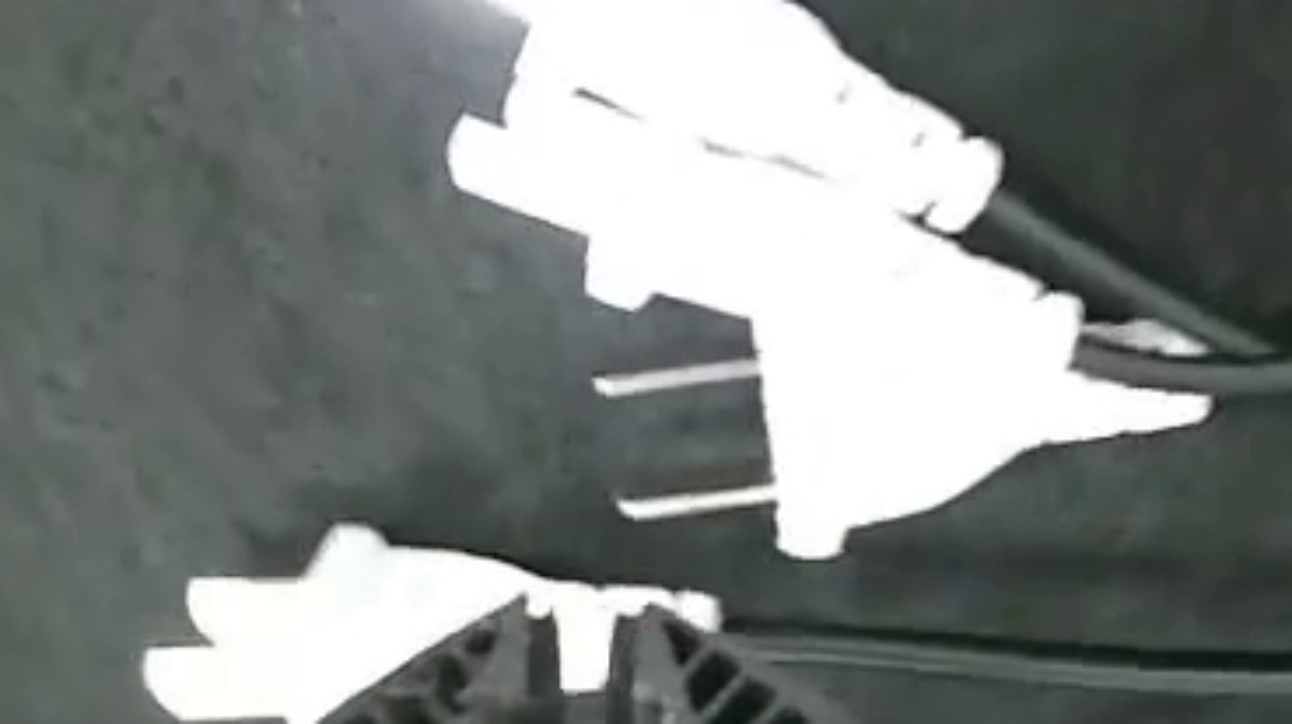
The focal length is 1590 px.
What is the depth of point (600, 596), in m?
0.16
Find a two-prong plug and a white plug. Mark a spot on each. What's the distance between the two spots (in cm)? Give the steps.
Two-prong plug: at (919, 414), depth ≈ 14.4 cm
White plug: at (323, 624), depth ≈ 16.4 cm
Difference across the image ≈ 6.2 cm
Depth difference = 16.4 − 14.4 = 2.0 cm
Straight-line distance = √(difference across the image² + depth difference²) = √(6.2² + 2.0²) = 6.5 cm
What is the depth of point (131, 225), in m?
0.16
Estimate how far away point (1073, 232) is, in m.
0.14
